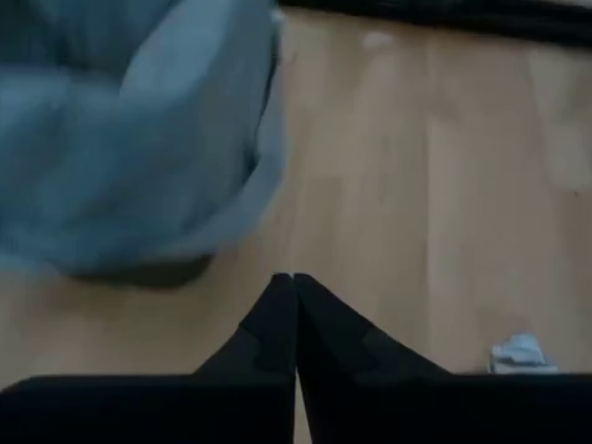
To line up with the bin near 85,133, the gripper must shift left.
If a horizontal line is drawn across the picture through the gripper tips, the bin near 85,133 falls above it.
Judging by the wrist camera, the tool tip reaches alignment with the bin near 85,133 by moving up.
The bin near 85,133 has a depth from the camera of 6 inches.
